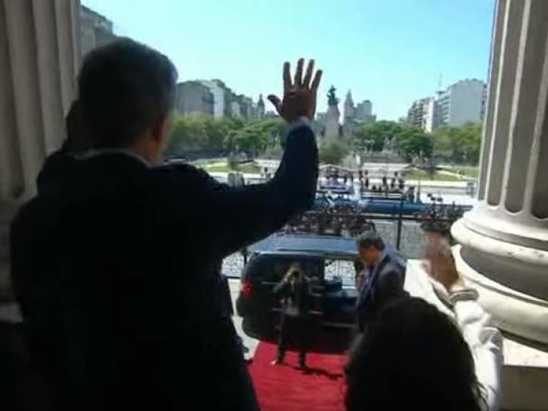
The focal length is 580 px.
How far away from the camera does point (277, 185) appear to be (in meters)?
1.13

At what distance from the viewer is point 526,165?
1.85 metres

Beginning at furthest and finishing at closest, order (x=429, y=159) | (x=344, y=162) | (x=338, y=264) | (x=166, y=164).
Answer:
1. (x=429, y=159)
2. (x=344, y=162)
3. (x=338, y=264)
4. (x=166, y=164)

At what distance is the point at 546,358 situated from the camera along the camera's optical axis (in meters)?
1.77

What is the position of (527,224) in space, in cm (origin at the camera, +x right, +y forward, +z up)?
(81, 187, -6)

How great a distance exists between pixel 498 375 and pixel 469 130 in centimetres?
1609

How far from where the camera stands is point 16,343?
1953 mm

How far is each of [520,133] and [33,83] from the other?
176cm

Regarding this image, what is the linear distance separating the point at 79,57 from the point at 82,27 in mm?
259

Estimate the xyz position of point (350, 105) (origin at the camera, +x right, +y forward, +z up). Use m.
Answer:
(1.93, 14.75, 2.53)

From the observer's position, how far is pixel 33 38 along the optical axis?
7.19ft

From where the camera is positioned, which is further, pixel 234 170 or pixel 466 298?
pixel 234 170

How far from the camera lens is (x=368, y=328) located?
3.88 ft

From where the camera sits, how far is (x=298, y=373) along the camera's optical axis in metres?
5.54

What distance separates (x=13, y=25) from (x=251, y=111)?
4.21 meters

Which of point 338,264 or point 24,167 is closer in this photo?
point 24,167

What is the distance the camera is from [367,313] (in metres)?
3.58

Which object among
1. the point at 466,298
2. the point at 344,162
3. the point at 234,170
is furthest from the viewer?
the point at 344,162

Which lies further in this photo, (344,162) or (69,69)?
(344,162)

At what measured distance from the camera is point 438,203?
17.0 m

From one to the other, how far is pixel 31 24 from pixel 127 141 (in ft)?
4.50

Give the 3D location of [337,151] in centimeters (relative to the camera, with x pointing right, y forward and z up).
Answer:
(95, 878, 81)

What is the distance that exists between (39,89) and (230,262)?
10.8 meters
